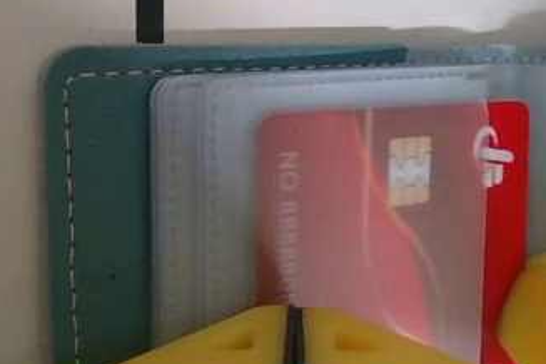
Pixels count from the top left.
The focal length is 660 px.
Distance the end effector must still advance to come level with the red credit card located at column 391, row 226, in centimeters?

1.6

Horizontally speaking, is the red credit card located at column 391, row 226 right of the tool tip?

Yep

